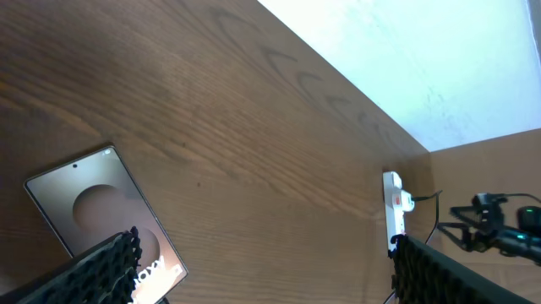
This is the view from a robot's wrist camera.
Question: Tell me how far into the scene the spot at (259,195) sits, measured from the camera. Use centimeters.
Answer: roughly 41.6 centimeters

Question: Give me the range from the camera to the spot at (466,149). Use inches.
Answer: roughly 39.1 inches

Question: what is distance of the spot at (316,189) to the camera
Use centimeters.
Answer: roughly 51.8 centimeters

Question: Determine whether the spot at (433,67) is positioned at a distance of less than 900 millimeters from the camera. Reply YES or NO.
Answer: YES

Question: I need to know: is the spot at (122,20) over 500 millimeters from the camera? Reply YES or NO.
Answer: NO

